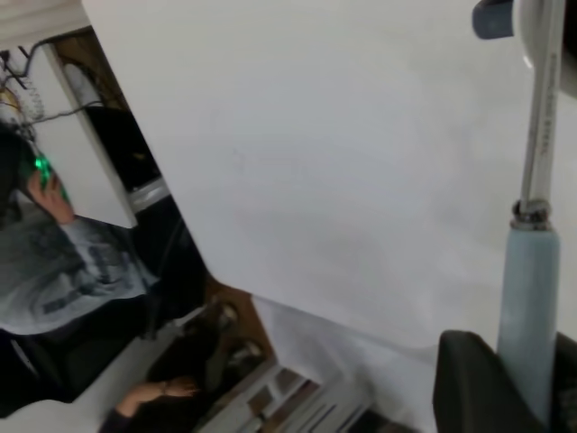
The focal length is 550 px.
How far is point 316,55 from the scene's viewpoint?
1.499 ft

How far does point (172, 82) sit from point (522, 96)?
0.411m

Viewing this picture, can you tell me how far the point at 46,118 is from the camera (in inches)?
51.48

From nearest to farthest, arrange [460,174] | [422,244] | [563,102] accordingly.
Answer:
1. [563,102]
2. [460,174]
3. [422,244]

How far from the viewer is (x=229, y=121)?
59.7cm

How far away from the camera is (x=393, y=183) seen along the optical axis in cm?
47.0

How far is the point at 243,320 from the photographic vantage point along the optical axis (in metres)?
2.719

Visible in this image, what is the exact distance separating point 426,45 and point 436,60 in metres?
0.013

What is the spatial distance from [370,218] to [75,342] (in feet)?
5.966

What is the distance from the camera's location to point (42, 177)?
1.518 metres

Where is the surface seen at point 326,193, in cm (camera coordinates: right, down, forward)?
(4.2, -2.8, 54.1)

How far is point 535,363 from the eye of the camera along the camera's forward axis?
109 millimetres

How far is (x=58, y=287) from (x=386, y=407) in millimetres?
1127

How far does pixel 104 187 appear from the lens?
4.115 feet

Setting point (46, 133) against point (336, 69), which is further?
point (46, 133)

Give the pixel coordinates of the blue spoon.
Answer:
[533,226]

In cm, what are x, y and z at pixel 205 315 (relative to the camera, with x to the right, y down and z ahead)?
(-40.2, 47.8, 279.6)

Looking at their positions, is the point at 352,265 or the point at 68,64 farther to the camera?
the point at 68,64
